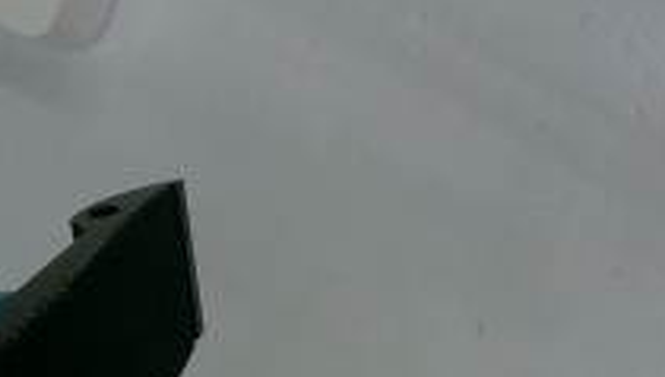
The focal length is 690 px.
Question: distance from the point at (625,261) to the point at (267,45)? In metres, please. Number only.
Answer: 0.151

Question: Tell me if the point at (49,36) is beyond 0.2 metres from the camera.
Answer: yes

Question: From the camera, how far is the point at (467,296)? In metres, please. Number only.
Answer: 0.251

